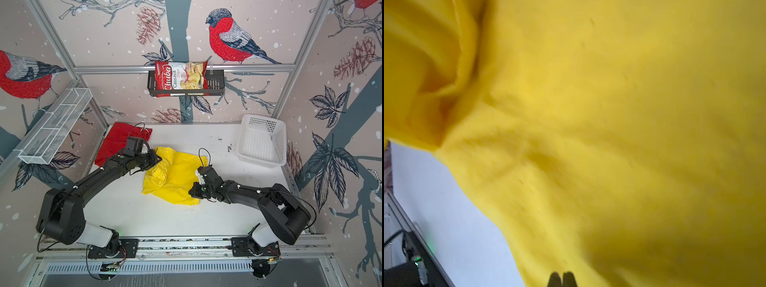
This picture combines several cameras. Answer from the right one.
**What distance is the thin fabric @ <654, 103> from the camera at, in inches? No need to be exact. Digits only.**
4

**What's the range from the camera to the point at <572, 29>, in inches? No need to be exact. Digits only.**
4

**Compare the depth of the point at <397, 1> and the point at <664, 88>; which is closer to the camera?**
point at <664, 88>

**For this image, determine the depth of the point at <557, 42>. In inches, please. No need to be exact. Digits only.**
5

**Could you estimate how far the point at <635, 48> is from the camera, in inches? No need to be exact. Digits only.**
4

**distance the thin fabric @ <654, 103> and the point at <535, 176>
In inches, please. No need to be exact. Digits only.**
3

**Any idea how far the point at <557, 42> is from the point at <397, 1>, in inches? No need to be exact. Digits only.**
4

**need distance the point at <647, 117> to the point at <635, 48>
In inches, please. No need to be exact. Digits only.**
1

